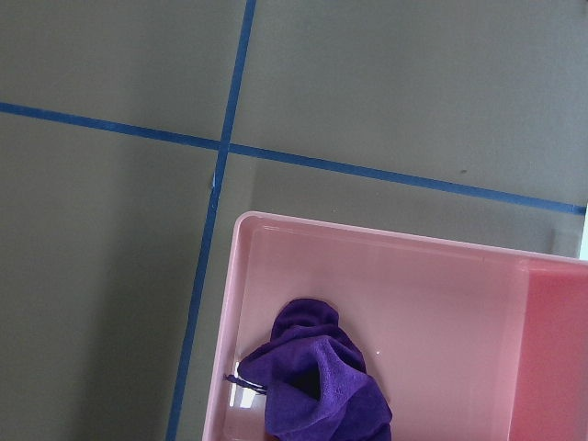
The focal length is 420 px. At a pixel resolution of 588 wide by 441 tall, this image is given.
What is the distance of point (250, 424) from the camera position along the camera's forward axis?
437 mm

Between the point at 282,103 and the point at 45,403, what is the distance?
1.293 ft

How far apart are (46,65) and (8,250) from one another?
0.196m

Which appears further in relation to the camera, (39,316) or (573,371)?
(39,316)

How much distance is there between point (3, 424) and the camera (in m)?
0.427

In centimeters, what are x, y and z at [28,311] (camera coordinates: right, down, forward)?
(-27.2, 9.5, 43.2)

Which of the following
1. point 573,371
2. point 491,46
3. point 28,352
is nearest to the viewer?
point 573,371

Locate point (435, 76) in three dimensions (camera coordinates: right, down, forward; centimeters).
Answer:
(15.3, -15.5, 46.2)

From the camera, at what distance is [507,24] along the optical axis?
46.8 centimetres

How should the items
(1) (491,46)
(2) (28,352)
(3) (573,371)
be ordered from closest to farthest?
(3) (573,371), (2) (28,352), (1) (491,46)

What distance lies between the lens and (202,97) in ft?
1.479

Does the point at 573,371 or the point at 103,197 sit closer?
the point at 573,371

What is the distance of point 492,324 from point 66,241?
45.4cm

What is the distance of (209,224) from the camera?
0.446m

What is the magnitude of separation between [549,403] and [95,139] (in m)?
0.522

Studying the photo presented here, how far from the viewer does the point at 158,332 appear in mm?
439

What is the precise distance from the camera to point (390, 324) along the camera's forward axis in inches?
17.57

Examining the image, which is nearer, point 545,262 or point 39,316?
point 545,262

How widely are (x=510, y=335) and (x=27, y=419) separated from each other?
50.7cm

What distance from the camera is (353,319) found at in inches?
17.53

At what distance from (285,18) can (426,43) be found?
156 millimetres

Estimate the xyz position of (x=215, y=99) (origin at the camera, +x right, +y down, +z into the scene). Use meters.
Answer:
(-0.085, -0.127, 0.451)

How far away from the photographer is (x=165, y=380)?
0.437 metres
